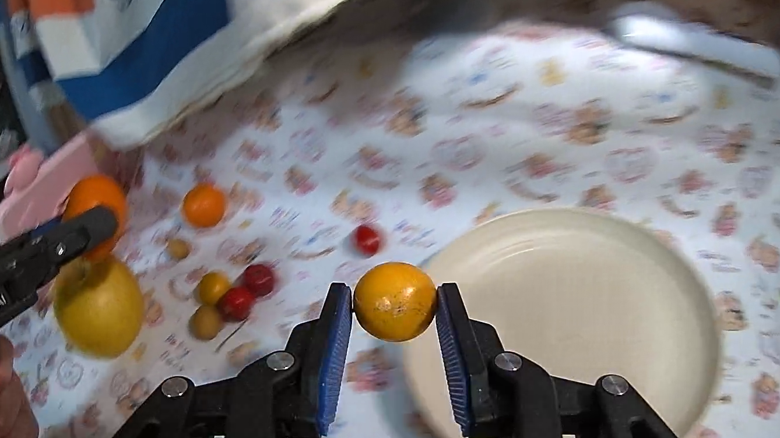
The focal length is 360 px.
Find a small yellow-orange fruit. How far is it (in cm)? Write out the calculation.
Position in the image: (395, 301)
Edges: (394, 262), (397, 342)
Span in the image = sqrt((397 - 394)^2 + (342 - 262)^2) = 80 px
Actual span: about 2.7 cm
Depth = focal length * actual span / span in the image = 360 * 2.7 / 80 = 12.2 cm
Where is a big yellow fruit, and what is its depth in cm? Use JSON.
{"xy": [98, 309], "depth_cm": 18.3}
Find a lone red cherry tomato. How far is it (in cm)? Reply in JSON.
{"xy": [366, 239], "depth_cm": 26.9}
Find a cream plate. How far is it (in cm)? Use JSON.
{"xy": [598, 315], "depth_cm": 18.7}
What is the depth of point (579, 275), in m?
0.21
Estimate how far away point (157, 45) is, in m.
0.24
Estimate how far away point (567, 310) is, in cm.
19.5
